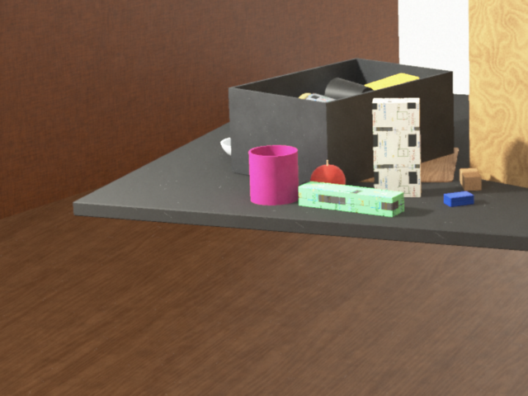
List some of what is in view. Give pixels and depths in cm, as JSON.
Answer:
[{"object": "box", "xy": [397, 145], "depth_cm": 369.5}]

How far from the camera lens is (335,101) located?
12.318ft

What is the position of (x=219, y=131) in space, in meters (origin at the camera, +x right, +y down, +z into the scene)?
(-0.096, -0.145, 4.328)

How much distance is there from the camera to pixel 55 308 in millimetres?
6219

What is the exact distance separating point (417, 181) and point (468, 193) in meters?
0.104

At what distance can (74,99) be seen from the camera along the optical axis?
297.39 inches

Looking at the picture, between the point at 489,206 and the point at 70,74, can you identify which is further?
the point at 70,74

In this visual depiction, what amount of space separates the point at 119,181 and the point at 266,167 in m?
0.374

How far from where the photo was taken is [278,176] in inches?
145.06

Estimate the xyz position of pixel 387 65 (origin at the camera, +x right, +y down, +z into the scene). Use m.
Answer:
(0.255, -0.274, 4.110)

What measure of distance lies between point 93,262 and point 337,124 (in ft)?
9.989

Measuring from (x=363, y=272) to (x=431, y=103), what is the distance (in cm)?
255.3

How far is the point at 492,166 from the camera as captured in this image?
3.806 metres

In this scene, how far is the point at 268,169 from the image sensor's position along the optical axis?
3.681 m

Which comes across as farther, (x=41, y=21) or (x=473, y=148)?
(x=41, y=21)

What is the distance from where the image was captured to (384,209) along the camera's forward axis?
358.9cm

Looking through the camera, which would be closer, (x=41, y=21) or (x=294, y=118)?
(x=294, y=118)

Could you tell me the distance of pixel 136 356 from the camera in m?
5.744
